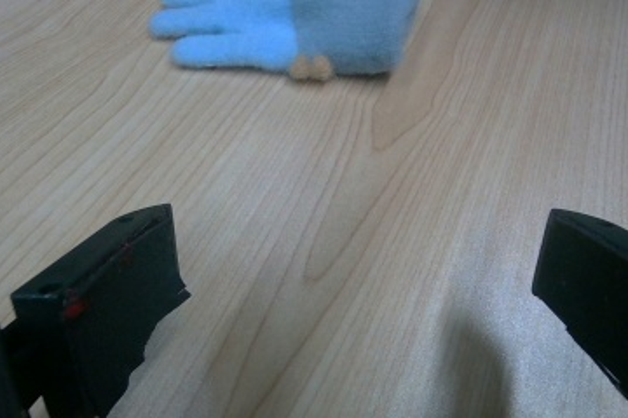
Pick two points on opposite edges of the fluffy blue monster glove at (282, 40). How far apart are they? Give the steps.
Physical size ≈ 10.4 cm
Edge pixels: (178, 40), (405, 40)
Size in the image = 405 − 178 = 227 px
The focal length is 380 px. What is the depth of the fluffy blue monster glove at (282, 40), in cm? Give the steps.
Depth = focal length × physical size ÷ size in the image = 380 × 10.4 ÷ 227 = 17.4 cm
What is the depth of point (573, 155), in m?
0.143
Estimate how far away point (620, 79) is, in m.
0.165
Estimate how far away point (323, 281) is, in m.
0.118
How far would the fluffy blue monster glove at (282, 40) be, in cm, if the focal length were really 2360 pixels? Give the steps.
Depth = focal length × physical size ÷ size in the image = 2360 × 10.4 ÷ 227 = 108.1 cm
